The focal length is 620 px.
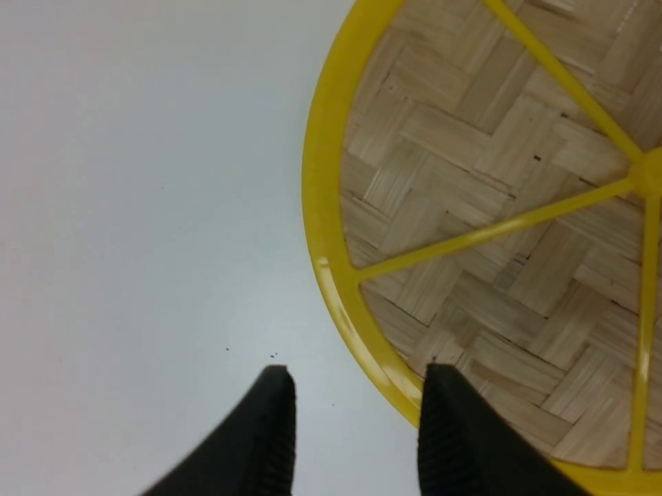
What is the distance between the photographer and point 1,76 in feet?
0.816

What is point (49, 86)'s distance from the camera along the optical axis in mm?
246

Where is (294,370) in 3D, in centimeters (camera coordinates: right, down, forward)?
(-1.4, 4.7, 23.6)

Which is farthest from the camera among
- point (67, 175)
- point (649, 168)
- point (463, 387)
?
point (67, 175)

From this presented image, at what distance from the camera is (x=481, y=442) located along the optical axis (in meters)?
0.085

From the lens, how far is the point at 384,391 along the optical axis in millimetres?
215

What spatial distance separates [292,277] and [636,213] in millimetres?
119

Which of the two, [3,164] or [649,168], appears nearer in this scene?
[649,168]

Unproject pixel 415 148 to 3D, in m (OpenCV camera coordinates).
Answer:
(0.028, -0.033, 0.209)

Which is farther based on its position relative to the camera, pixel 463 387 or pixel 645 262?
pixel 645 262

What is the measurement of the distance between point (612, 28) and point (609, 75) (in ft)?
0.054

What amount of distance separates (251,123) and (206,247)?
0.050m

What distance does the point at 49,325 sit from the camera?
0.251 metres

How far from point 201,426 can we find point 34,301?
84mm

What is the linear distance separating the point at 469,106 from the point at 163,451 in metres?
0.174

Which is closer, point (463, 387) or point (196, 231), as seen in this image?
point (463, 387)

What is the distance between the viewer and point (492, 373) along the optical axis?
0.672 feet

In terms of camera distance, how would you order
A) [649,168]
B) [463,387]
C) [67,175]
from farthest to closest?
[67,175] → [649,168] → [463,387]

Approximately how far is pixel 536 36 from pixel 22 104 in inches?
7.59

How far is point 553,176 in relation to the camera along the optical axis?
0.643 ft

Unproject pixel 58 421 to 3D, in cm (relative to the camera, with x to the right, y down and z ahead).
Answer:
(-10.9, 7.0, 25.2)

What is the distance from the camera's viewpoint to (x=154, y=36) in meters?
0.238

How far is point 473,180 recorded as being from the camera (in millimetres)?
203
